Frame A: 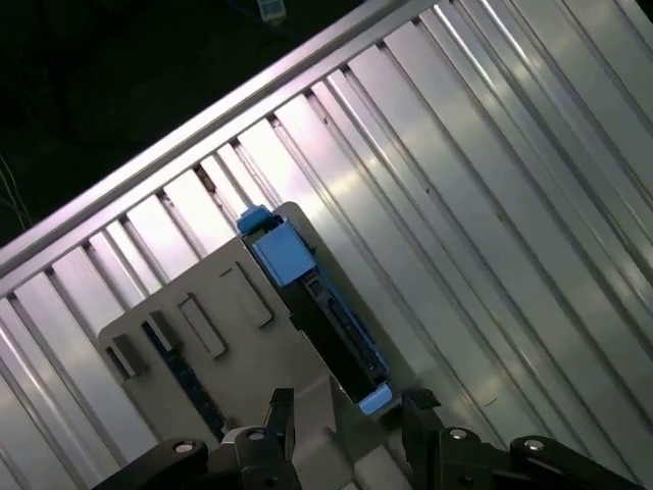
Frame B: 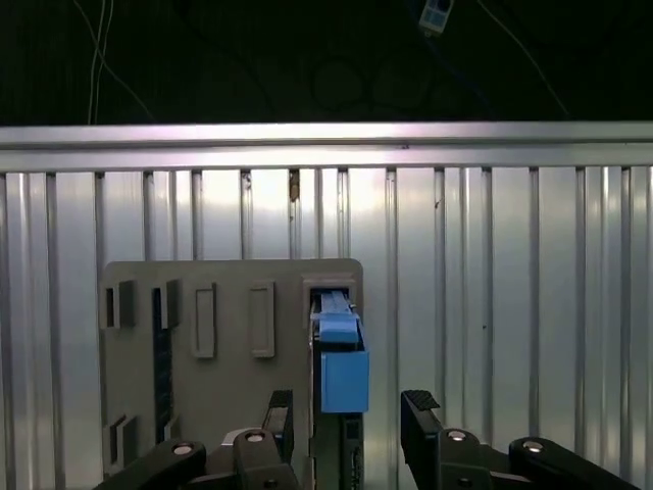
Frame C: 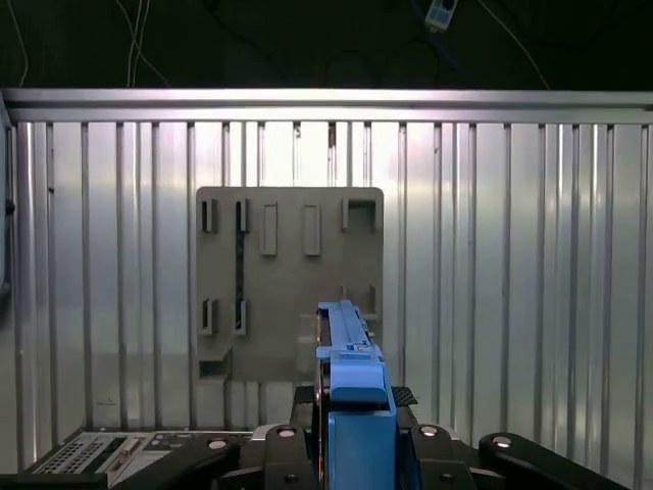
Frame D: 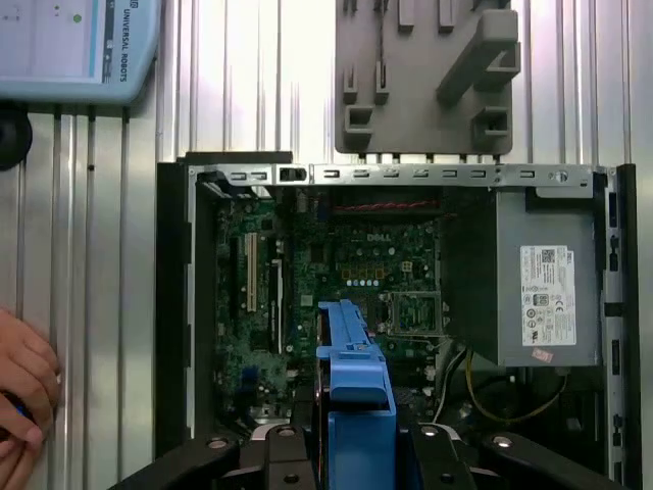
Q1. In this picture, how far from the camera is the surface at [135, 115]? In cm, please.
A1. approximately 47.6 cm

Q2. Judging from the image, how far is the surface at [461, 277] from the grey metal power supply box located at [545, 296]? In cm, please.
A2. approximately 8.8 cm

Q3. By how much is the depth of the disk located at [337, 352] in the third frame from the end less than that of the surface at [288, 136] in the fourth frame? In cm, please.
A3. 30.3 cm

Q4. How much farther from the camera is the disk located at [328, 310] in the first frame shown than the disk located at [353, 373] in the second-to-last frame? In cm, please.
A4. 6.8 cm

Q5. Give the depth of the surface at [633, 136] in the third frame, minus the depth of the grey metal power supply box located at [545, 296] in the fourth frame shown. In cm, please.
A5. 14.7 cm

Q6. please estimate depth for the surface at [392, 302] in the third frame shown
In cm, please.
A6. approximately 46.2 cm

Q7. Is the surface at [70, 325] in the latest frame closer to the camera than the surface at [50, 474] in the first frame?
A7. no

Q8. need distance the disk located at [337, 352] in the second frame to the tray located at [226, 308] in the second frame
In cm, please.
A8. approximately 16.9 cm

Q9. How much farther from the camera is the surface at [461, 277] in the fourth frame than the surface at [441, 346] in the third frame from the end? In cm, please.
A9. 5.2 cm

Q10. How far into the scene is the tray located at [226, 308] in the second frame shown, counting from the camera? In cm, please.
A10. approximately 32.2 cm

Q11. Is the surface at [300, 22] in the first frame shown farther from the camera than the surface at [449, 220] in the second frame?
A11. yes

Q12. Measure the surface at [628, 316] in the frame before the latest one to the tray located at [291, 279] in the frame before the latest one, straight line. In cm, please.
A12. approximately 39.2 cm

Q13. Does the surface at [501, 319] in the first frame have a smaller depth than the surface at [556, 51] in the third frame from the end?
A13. yes

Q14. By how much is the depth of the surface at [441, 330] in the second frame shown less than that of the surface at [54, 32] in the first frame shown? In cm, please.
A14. 84.5 cm

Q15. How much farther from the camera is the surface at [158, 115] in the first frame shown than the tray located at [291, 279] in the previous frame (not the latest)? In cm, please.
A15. 74.2 cm

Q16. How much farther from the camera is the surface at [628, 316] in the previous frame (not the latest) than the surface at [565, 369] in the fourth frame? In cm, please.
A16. 9.6 cm

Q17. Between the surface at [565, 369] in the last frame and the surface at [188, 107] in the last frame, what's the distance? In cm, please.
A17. approximately 48.6 cm

